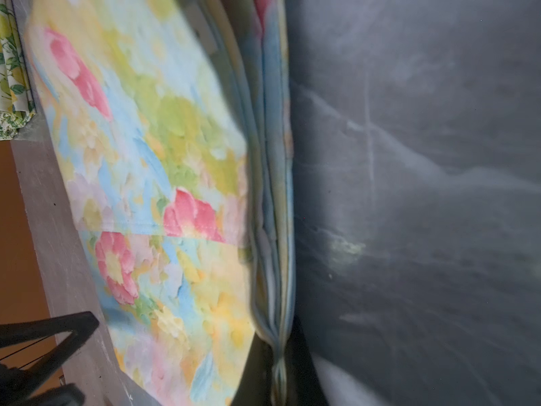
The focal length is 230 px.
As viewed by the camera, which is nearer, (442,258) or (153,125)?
(442,258)

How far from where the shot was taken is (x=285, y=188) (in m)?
0.080

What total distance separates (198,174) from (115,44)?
5.3 cm

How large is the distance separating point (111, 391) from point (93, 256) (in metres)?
0.247

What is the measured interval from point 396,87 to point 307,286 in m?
0.071

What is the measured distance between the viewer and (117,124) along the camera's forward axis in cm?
10.6

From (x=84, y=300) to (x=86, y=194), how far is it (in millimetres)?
241

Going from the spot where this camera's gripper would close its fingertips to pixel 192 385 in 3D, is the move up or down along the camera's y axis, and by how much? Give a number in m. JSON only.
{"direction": "down", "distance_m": 0.044}

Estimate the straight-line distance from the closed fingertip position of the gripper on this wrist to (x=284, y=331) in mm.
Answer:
16

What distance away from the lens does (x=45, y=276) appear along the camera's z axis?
467mm

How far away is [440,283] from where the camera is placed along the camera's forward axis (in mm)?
63

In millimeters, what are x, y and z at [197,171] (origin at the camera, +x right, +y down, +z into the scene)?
(-26, -11, 84)

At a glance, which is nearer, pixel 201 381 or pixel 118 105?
pixel 118 105

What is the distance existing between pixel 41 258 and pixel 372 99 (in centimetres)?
62.9

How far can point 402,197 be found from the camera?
6.5 centimetres

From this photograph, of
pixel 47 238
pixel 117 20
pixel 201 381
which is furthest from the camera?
pixel 47 238

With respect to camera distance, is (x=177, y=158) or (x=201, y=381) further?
(x=201, y=381)

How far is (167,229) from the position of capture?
0.109 meters

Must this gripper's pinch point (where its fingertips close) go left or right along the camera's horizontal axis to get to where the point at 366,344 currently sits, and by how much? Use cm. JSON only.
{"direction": "right", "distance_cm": 3.1}

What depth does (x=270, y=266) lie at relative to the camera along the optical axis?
0.266ft

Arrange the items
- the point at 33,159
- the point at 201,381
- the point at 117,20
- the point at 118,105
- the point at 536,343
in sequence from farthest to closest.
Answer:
1. the point at 33,159
2. the point at 201,381
3. the point at 118,105
4. the point at 117,20
5. the point at 536,343

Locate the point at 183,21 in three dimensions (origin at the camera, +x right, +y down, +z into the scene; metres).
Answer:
(-0.023, -0.046, 0.062)

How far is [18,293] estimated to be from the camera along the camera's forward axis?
501mm

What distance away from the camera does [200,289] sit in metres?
0.107

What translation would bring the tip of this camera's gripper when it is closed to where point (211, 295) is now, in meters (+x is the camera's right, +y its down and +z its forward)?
(-0.029, -0.009, 0.009)

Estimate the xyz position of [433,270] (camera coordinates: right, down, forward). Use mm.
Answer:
(47, 18, 63)

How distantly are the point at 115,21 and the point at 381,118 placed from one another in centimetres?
9.3
